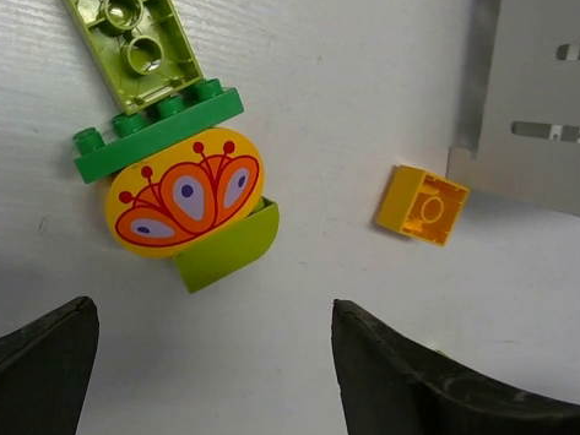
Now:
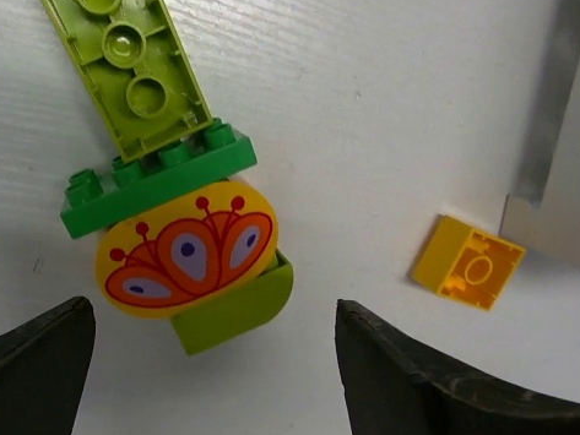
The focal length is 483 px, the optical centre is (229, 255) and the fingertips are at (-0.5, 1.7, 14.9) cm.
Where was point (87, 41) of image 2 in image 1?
[88, 8]
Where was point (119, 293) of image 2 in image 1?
[128, 234]
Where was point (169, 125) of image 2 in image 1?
[164, 82]
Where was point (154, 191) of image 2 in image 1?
[157, 137]
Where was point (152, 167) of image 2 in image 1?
[152, 118]
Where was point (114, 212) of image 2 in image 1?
[122, 157]
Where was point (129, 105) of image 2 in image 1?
[129, 63]
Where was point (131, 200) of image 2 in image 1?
[137, 146]
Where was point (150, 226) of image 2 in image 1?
[154, 169]
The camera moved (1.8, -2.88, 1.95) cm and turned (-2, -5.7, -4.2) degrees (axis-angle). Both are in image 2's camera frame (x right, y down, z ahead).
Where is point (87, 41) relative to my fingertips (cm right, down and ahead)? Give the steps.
Same point in image 1: (88, 8)
Lens distortion: small
With the camera's turn undone = (88, 8) rotated by (2, 5.7, 4.2) degrees = (155, -16)
Shift in x = 155 - 87 = 68 px
Pixels from centre = 155 - 229 = -74 px
Depth = (focal length · move right - pixels from centre · move ahead) / shift = (483 · 1.8 - (-74) · 1.95) / 68 = (869.4 - (-144.3)) / 68 = 1013.7 / 68 = 14.9 cm
Right of the camera = (x - centre x) · depth / focal length = (87 - 229) · 14.9 / 483 = -4.4 cm
Down from the camera = (y - centre y) · depth / focal length = (41 - 255) · 14.9 / 483 = -6.6 cm
Offset = (right, down, depth) - fingertips = (-4.4, -6.6, 14.9) - (-0.5, 1.7, 14.9) = (-3.9, -8.3, 0.0) cm
Would closing now pinch that exact spot? no
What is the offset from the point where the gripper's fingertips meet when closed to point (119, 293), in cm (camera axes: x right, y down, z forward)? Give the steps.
Same point in image 1: (128, 234)
Lens distortion: small
With the camera's turn undone = (128, 234) rotated by (2, 5.7, 4.2) degrees = (179, 212)
Shift in y = 212 - 293 = -81 px
Pixels from centre = 212 - 255 = -43 px
Depth = (focal length · move down - pixels from centre · move ahead) / shift = (483 · (-2.88) - (-43) · 1.95) / (-81) = (-1391.04 - (-83.85)) / (-81) = -1307.19 / (-81) = 16.1 cm
Right of the camera = (x - centre x) · depth / focal length = (119 - 229) · 16.1 / 483 = -3.7 cm
Down from the camera = (y - centre y) · depth / focal length = (293 - 255) · 16.1 / 483 = 1.3 cm
Offset = (right, down, depth) - fingertips = (-3.7, 1.3, 16.1) - (-0.5, 1.7, 14.9) = (-3.2, -0.4, 1.2) cm
Would closing now pinch that exact spot? maybe
